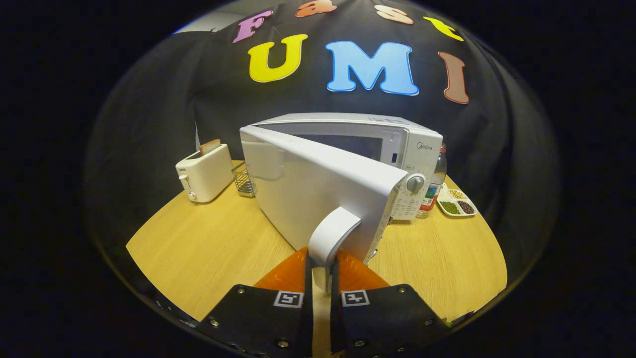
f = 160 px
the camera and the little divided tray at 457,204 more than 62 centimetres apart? Nope.
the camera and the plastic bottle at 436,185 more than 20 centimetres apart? Yep.
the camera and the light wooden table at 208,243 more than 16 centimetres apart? Yep.
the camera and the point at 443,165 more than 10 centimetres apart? Yep.
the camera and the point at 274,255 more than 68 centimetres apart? Nope.
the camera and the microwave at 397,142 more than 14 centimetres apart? Yep.
